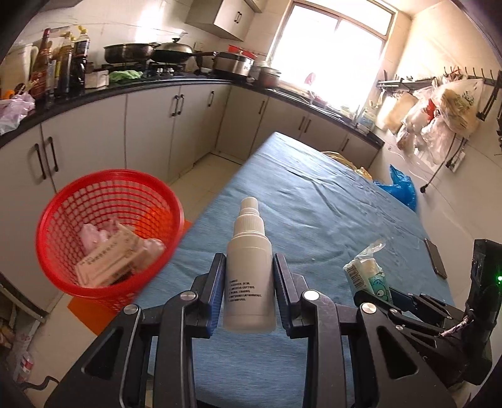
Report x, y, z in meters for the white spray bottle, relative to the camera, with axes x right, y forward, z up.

(0.000, 0.101, -0.035)

